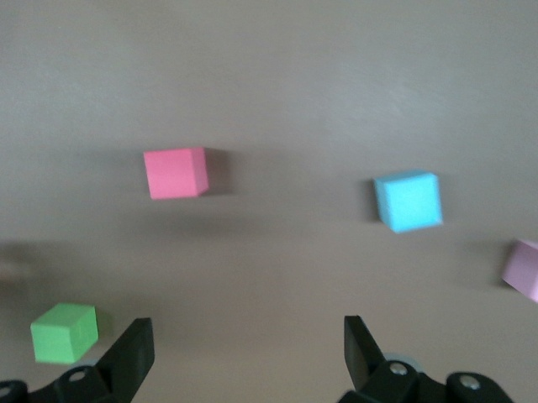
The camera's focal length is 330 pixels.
Input: Suppose the image is cut down the middle and the two halves trade places. Would the green block at pixel (64,333) then sit in the left-hand half?
Output: No.
Input: To slide the green block at pixel (64,333) until it touches the pink block at pixel (176,172), which way, left or right, must the green block at pixel (64,333) be pushed as seen in the image?
Output: Right.
Input: If the pink block at pixel (176,172) were nudged slightly rightward in the image, would it get farther sideways from the small light blue foam cube at pixel (408,195)?
Output: No.
Input: Measuring in pixels up from the bottom edge of the photo, is the small light blue foam cube at pixel (408,195) at a lesser height than the green block at pixel (64,333)?
Output: No.
